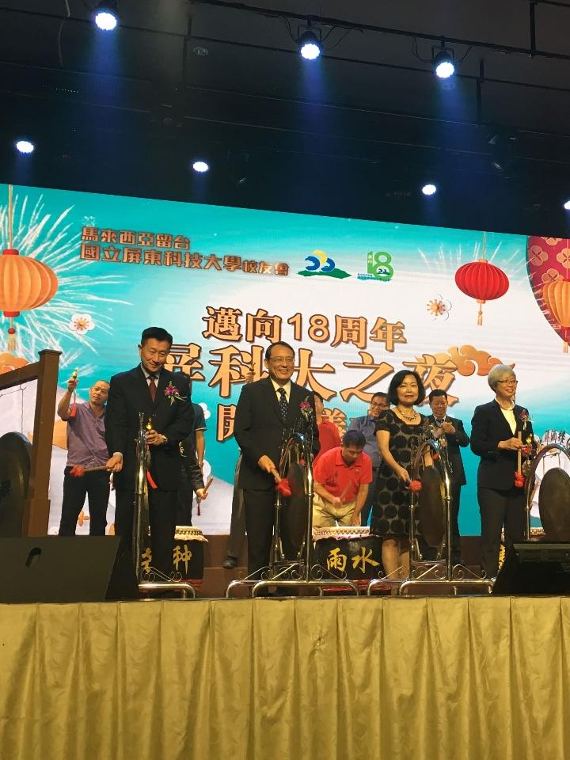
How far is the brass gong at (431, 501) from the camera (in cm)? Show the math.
Endpoints: (431, 465), (431, 548)
Physical span ≈ 38.5 cm
Apparent span = 548 − 465 = 83 px
Focal length ≈ 940 px
Depth = focal length × physical span / apparent span = 940 × 38.5 / 83 = 436.0 cm
